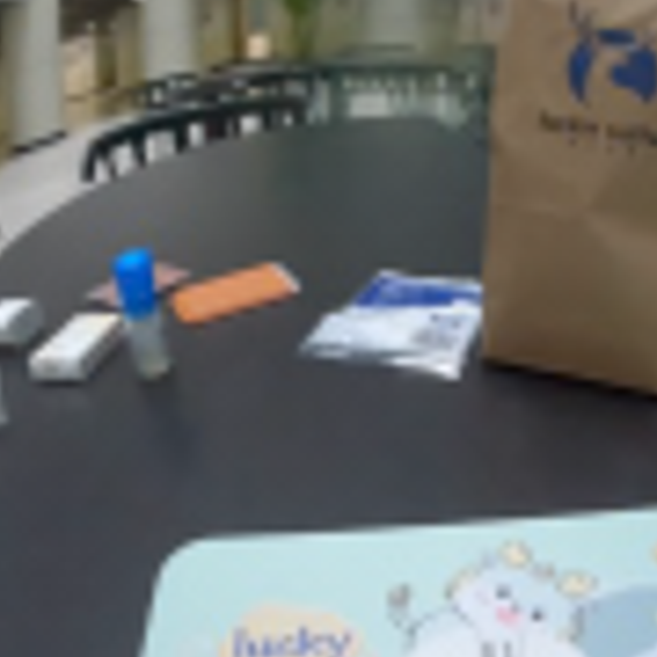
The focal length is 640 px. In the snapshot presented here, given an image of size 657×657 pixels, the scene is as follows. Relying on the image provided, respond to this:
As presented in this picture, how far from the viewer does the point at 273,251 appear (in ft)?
1.985

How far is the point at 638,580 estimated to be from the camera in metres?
0.223

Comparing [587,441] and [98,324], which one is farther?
[98,324]

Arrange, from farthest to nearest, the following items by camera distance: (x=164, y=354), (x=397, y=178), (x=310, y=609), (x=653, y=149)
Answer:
(x=397, y=178) → (x=164, y=354) → (x=653, y=149) → (x=310, y=609)

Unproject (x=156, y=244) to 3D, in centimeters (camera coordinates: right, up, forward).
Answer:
(-19.0, 9.8, 68.2)

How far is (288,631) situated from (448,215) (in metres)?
0.519

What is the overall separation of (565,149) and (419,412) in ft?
0.534

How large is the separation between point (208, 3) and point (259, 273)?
6.763 m

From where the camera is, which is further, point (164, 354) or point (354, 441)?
point (164, 354)

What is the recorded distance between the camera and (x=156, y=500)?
31.0 cm

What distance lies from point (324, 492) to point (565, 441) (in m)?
0.128

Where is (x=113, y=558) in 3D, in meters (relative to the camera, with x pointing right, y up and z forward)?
(-0.106, -0.099, 0.276)

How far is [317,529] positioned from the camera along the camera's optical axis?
27.7cm

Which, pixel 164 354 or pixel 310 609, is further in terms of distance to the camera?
pixel 164 354

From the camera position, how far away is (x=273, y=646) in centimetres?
22.2

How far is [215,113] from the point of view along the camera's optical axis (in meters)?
1.627

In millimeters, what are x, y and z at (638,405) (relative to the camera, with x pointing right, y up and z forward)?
(178, -40, 337)

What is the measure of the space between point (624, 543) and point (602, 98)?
0.216m

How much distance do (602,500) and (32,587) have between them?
0.912ft

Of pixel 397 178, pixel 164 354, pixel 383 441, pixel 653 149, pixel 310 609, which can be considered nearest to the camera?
pixel 310 609

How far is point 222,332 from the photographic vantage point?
469 mm

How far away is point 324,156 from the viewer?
3.274 feet

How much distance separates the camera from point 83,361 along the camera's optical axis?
17.16 inches
